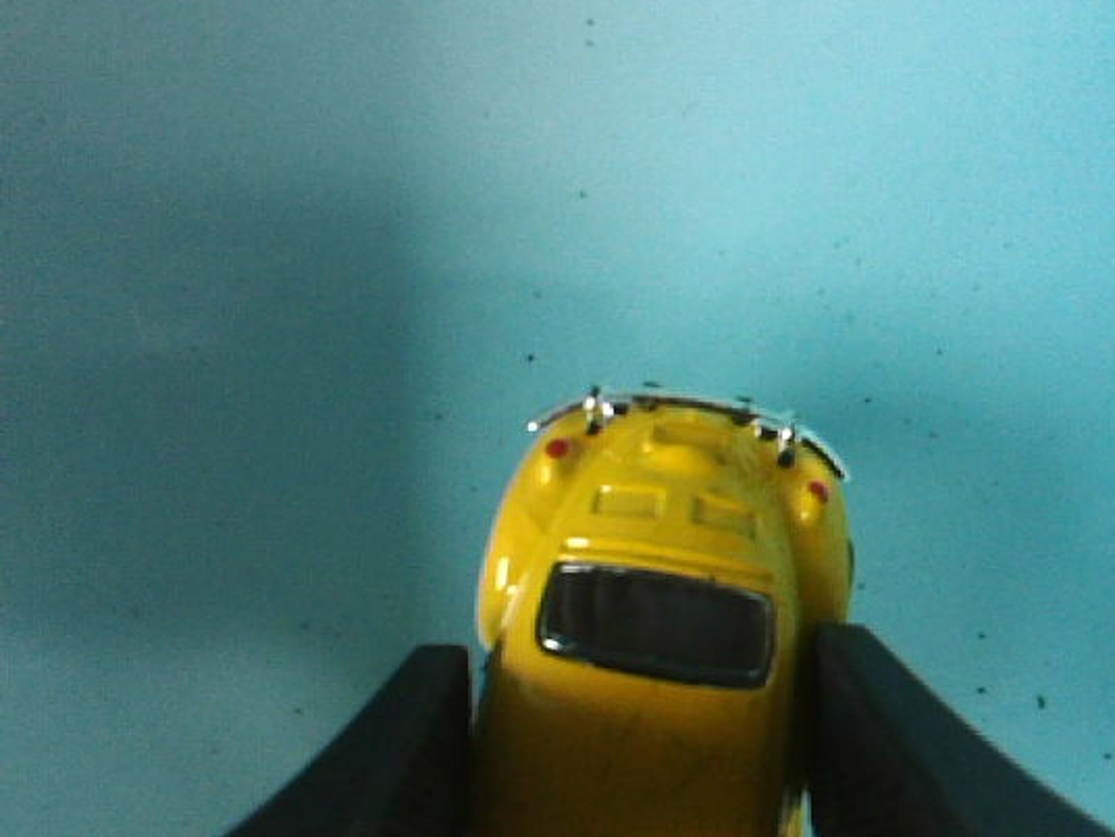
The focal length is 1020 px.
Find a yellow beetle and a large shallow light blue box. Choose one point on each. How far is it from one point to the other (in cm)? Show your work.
Yellow beetle: at (668, 559), depth ≈ 10.7 cm
Large shallow light blue box: at (1005, 234), depth ≈ 16.9 cm
Offset across the image ≈ 7.3 cm
Depth offset = 16.9 - 10.7 = 6.2 cm
Distance = √(offset across the image² + depth offset²) = √(7.3² + 6.2²) = 9.6 cm
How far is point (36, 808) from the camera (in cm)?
16.7
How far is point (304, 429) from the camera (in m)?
0.17
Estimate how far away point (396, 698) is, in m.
0.10
